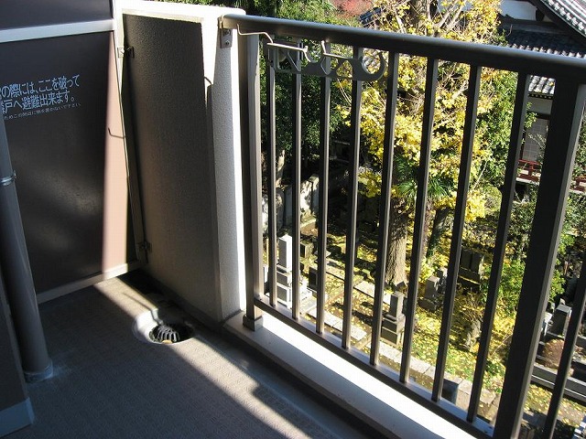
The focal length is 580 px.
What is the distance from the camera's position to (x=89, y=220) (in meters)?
2.58

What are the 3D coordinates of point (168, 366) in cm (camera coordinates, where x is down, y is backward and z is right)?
(56, -223, -48)

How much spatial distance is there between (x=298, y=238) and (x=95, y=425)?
0.92m

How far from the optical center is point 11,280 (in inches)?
76.1

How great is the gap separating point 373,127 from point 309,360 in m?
5.99

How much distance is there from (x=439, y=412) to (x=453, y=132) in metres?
7.31

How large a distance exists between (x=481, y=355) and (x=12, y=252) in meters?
1.48

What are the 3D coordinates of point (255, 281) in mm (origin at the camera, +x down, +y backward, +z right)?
(238, -2248, -143)

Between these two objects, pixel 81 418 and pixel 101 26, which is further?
pixel 101 26

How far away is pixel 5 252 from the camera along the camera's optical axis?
1.89m

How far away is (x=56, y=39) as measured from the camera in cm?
224

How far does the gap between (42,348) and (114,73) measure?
1.14 metres

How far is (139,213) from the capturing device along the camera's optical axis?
271 centimetres

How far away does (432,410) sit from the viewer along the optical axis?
1720 mm

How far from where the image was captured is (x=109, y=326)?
8.04 ft

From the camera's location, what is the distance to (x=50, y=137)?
7.70ft

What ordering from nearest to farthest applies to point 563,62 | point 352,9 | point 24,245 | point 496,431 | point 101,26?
point 563,62, point 496,431, point 24,245, point 101,26, point 352,9

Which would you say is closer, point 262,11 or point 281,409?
point 281,409

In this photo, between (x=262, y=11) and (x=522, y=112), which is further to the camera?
(x=262, y=11)

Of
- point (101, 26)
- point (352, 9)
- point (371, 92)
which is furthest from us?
point (352, 9)

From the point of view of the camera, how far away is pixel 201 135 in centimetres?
215

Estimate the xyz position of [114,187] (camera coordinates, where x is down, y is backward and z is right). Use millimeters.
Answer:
(-141, -2604, -794)

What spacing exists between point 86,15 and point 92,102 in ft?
1.14
